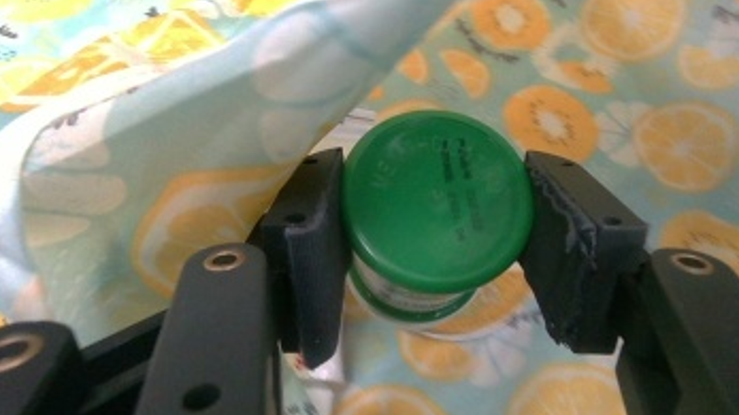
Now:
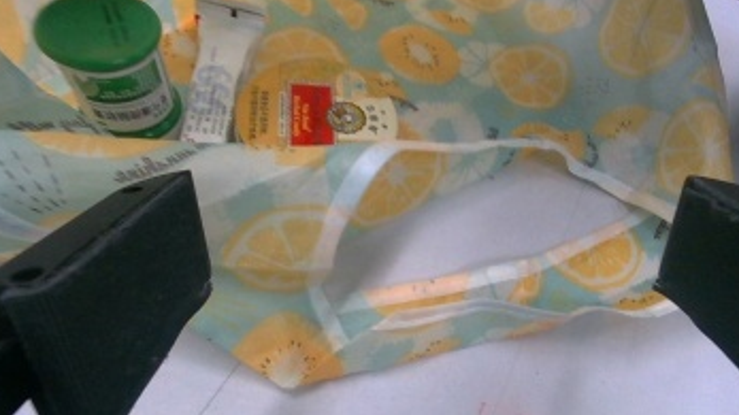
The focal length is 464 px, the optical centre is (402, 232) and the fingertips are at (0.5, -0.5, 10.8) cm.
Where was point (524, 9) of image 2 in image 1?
[678, 56]
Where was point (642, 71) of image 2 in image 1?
out of view
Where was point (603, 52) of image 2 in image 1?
out of view
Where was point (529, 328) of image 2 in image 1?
out of view
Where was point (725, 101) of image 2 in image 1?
out of view
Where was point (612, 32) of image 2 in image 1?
out of view
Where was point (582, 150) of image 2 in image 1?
out of view
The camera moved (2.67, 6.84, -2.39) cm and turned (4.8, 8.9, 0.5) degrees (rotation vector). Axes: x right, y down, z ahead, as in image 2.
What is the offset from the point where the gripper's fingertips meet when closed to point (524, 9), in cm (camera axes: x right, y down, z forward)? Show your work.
Same point in image 1: (678, 56)
Lens distortion: small
With the camera's turn undone = (678, 56) rotated by (-4.8, -8.9, -0.5) degrees = (581, 108)
Disparity in y = 108 - 9 = 99 px
Pixels from centre = 108 - 232 = -124 px
Depth = (focal length * move down - pixels from centre * move ahead) / disparity = (464 * 6.84 - (-124) * (-2.39)) / 99 = (3173.76 - 296.36) / 99 = 2877.4 / 99 = 29.1 cm
Right of the camera = (x - centre x) * depth / focal length = (524 - 402) * 29.1 / 464 = 7.7 cm
Down from the camera = (y - centre y) * depth / focal length = (9 - 232) * 29.1 / 464 = -14.0 cm
From the fingertips = (right, down, depth) - fingertips = (7.7, -14.0, 29.1) - (0.5, -0.5, 10.8) = (7.2, -13.5, 18.3) cm
Would the fingertips close on that exact spot? no
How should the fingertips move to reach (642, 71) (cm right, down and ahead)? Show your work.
Same point in image 1: out of view, so can't triangulate
Estimated depth ≈ 24.5 cm
Right of the camera ≈ 12.8 cm
Down from the camera ≈ -8.6 cm
From the fingertips = (right, down, depth) - fingertips = (12.8, -8.6, 24.5) - (0.5, -0.5, 10.8) = (12.3, -8.1, 13.7) cm
Would the fingertips close on that exact spot? no
